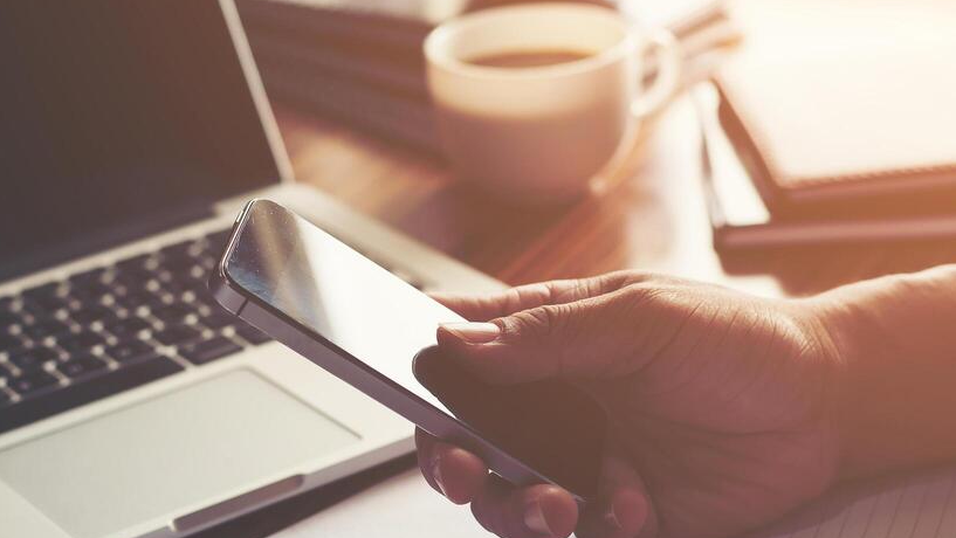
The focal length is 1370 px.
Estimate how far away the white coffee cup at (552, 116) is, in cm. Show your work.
Edges: (425, 74), (681, 74)
Actual span ≈ 15.4 cm
Span in pixels = 681 - 425 = 256 px
Depth = focal length · actual span / span in pixels = 1370 · 15.4 / 256 = 82.4 cm
